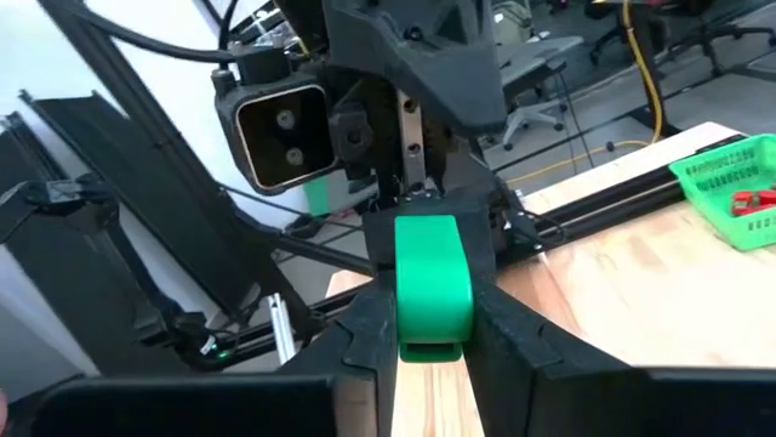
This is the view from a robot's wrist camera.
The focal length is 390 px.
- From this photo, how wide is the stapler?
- 1.8 centimetres
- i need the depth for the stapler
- 8.8 centimetres
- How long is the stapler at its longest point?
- 3.8 centimetres
